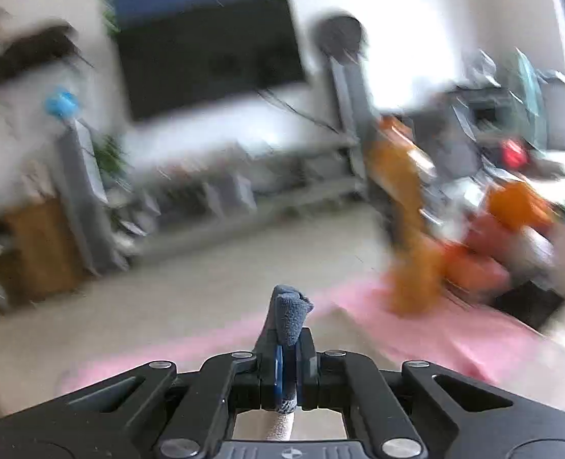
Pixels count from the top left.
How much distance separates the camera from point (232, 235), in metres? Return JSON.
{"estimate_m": 2.50}
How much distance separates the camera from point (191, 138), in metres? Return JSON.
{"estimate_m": 2.39}
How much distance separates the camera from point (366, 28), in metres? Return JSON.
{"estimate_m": 2.45}
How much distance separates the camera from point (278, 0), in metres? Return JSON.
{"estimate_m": 2.26}
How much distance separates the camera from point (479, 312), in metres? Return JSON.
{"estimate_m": 0.52}
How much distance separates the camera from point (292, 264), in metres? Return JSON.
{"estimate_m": 1.90}
